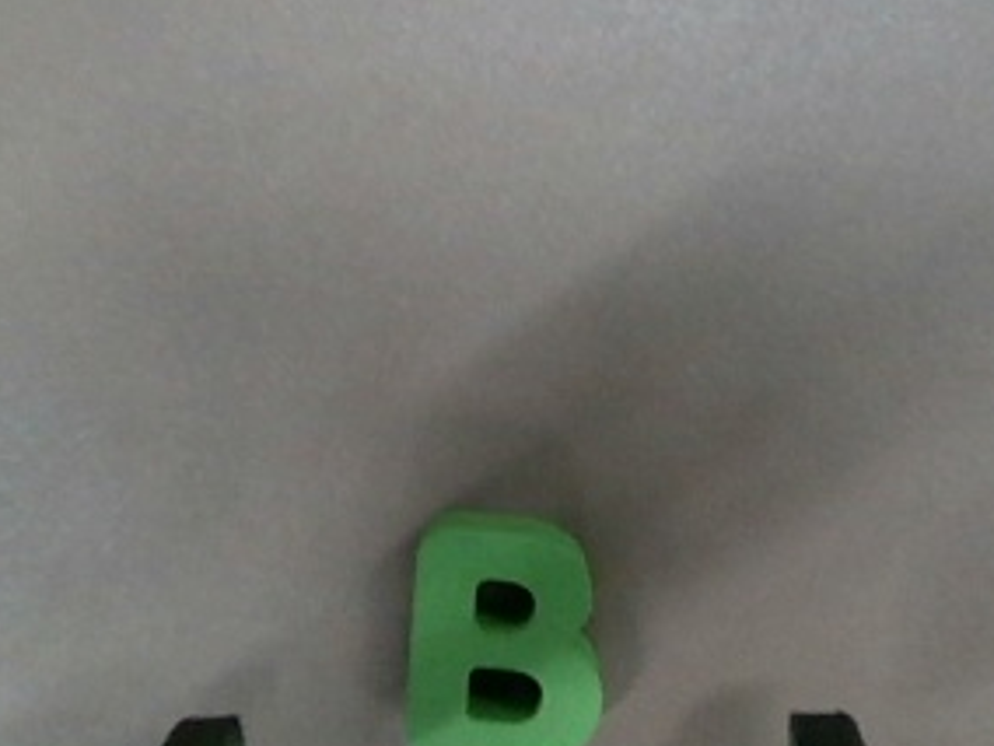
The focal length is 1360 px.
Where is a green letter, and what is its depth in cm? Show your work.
Pixel: (509, 695)
Edges: (411, 636), (589, 645)
Size in pixels = √((589 - 411)² + (645 - 636)²) = 178 px
Real size ≈ 2.2 cm
Distance = focal length · real size / size in pixels = 1360 · 2.2 / 178 = 16.8 cm
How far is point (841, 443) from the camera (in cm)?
17.3
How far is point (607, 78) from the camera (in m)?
0.167
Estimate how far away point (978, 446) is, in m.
0.172
